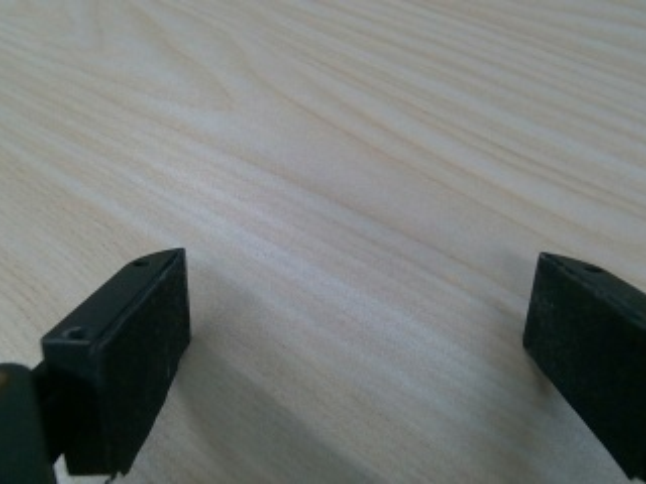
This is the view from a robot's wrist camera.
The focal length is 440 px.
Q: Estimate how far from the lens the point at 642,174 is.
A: about 12.7 cm
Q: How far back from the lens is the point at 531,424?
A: about 9.7 cm
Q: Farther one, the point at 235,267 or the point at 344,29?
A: the point at 344,29
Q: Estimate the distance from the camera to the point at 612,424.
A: about 7.0 cm
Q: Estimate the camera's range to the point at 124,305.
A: about 6.4 cm
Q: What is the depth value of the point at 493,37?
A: about 15.4 cm
